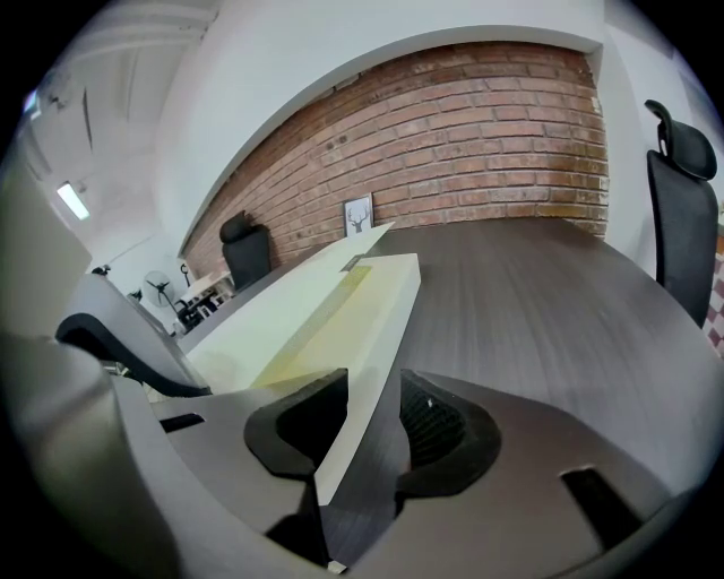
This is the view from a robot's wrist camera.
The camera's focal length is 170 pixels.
ok so the spot at (289, 241) and the spot at (395, 140), which one is further away from the camera in this shot
[A] the spot at (289, 241) [B] the spot at (395, 140)
[A] the spot at (289, 241)
Between the spot at (425, 201) and the spot at (395, 140), what's the distance?
[A] 15.0 centimetres [B] 26.3 centimetres
[B] 26.3 centimetres
Depth of the spot at (273, 141) from the viewer?
[A] 67.1 centimetres [B] 42.1 centimetres
[A] 67.1 centimetres
Need depth of the spot at (465, 376) from the camera.
[A] 6.3 centimetres [B] 13.3 centimetres
[B] 13.3 centimetres
The spot at (406, 154) is how far from the camera?
[A] 53.1 centimetres [B] 37.9 centimetres
[A] 53.1 centimetres
